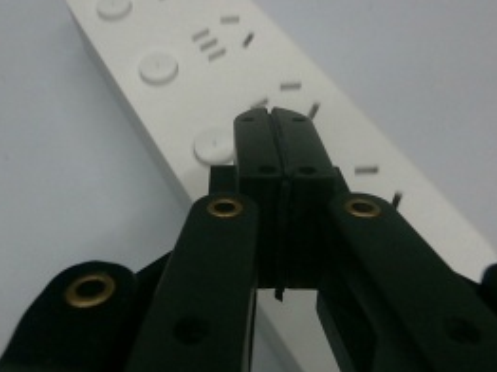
Viewed in portrait after a clockwise quarter-turn, does the round button seen at (158, 69) lie toward the bottom or top?

top

If one arm comes in from the left edge of the photo and another from the right, which arm is nearer to the round button seen at (158, 69), left or right?

left

